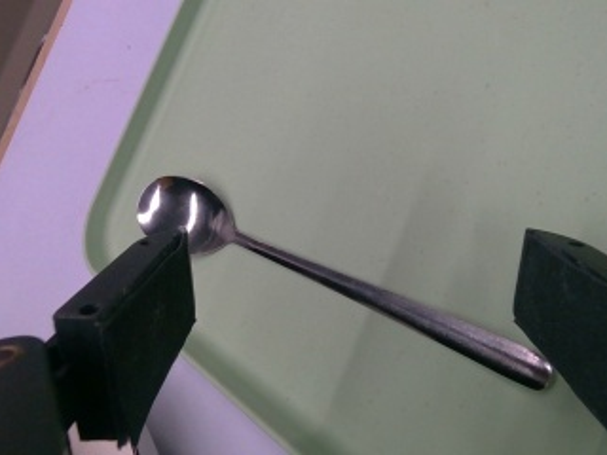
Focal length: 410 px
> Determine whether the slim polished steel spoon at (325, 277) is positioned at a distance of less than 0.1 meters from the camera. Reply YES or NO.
NO.
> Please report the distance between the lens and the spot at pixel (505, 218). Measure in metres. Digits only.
0.126
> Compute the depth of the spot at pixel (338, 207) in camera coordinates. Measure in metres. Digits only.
0.160
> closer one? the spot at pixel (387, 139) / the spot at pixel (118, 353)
spot at pixel (118, 353)
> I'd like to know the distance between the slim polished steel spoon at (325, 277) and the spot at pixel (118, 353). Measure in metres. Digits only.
0.096
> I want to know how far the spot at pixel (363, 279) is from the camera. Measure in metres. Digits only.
0.147
